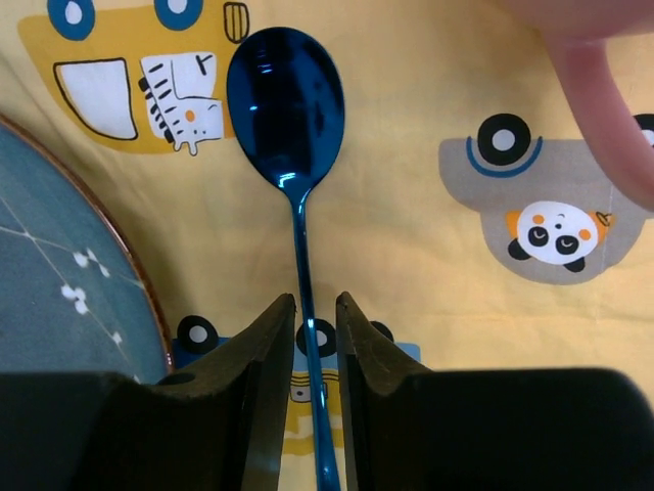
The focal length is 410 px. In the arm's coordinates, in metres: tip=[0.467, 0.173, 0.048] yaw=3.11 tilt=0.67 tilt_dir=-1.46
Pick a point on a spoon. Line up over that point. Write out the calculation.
Spoon: pixel (284, 91)
Where the gripper would land: (319, 289)
Offset right in the picture ≈ -0.008 m
Offset up in the picture ≈ 0.074 m
Picture right, in the arm's axes = (cos(yaw), sin(yaw)) = (cos(3.11), sin(3.11)) = (-1.000, 0.032)
Picture up, in the arm's axes = (-sin(yaw), cos(yaw)) = (-0.032, -1.000)
Move = offset right × picture right + offset up × picture up = -0.008 × (-1.000, 0.032) + 0.074 × (-0.032, -1.000) = (0.006, -0.074) m
Goal = tip + move = (0.467, 0.173) + (0.006, -0.074) = (0.473, 0.099) m
Length of the move = √(0.006² + (-0.074)²) = 0.074 m
Lined up before moving (within 0.02 m)? 0.074 ≥ 0.02, so no
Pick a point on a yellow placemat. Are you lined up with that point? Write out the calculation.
Yellow placemat: pixel (423, 220)
Where the gripper would land: (319, 289)
Offset right in the picture ≈ 0.039 m
Offset up in the picture ≈ 0.028 m
Picture right, in the arm's axes = (cos(yaw), sin(yaw)) = (cos(3.11), sin(3.11)) = (-1.000, 0.032)
Picture up, in the arm's axes = (-sin(yaw), cos(yaw)) = (-0.032, -1.000)
Move = offset right × picture right + offset up × picture up = 0.039 × (-1.000, 0.032) + 0.028 × (-0.032, -1.000) = (-0.040, -0.027) m
Goal = tip + move = (0.467, 0.173) + (-0.040, -0.027) = (0.427, 0.146) m
Length of the move = √((-0.040)² + (-0.027)²) = 0.048 m
Lined up (within 0.02 m)? 0.048 ≥ 0.02, so no
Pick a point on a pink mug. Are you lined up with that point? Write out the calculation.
Pink mug: pixel (575, 28)
Where the gripper would land: (319, 289)
Offset right in the picture ≈ 0.075 m
Offset up in the picture ≈ 0.085 m
Picture right, in the arm's axes = (cos(yaw), sin(yaw)) = (cos(3.11), sin(3.11)) = (-1.000, 0.032)
Picture up, in the arm's axes = (-sin(yaw), cos(yaw)) = (-0.032, -1.000)
Move = offset right × picture right + offset up × picture up = 0.075 × (-1.000, 0.032) + 0.085 × (-0.032, -1.000) = (-0.078, -0.083) m
Goal = tip + move = (0.467, 0.173) + (-0.078, -0.083) = (0.389, 0.090) m
Length of the move = √((-0.078)² + (-0.083)²) = 0.114 m
Lined up (within 0.02 m)? 0.114 ≥ 0.02, so no
